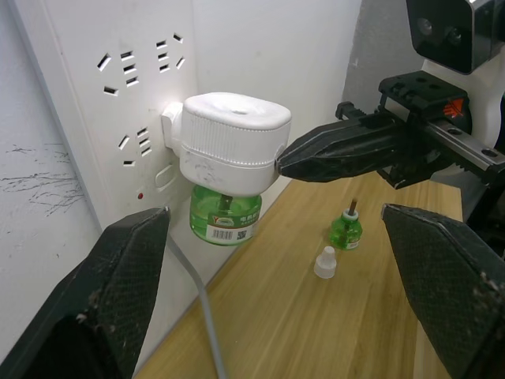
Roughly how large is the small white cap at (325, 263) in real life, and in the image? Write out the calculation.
Real size ≈ 3.9 cm
Edge pixels: (325, 247), (325, 278)
Size in the image = 278 − 247 = 31 px
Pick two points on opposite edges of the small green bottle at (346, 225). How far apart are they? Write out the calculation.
Real size ≈ 3.8 cm
Edge pixels: (330, 230), (359, 223)
Size in the image = √((359 − 330)² + (230 − 223)²) = 30 px
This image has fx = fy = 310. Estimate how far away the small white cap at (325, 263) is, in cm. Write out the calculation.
Distance = focal length × real size ÷ size in the image = 310 × 3.9 ÷ 31 = 39.0 cm
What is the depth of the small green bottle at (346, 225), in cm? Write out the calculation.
Distance = focal length × real size ÷ size in the image = 310 × 3.8 ÷ 30 = 39.3 cm
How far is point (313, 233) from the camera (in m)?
0.441
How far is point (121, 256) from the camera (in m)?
0.068
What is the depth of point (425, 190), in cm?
54.2
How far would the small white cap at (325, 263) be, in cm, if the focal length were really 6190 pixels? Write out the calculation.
Distance = focal length × real size ÷ size in the image = 6190 × 3.9 ÷ 31 = 778.7 cm
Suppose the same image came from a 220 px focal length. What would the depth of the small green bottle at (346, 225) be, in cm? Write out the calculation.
Distance = focal length × real size ÷ size in the image = 220 × 3.8 ÷ 30 = 27.9 cm
